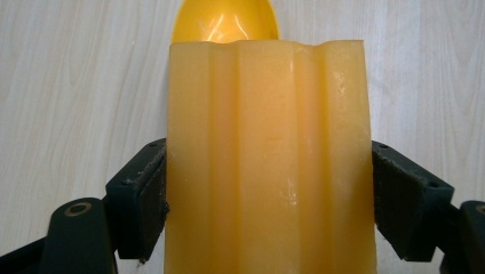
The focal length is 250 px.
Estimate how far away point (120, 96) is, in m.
0.23
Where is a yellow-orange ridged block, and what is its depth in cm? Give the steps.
Position in the image: (270, 198)
Endpoints: (168, 157), (370, 157)
Apparent size = 370 - 168 = 202 px
Physical size ≈ 6.5 cm
Distance from the camera = focal length × physical size / apparent size = 250 × 6.5 / 202 = 8.0 cm
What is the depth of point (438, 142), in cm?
20.5
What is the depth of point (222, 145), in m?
0.08
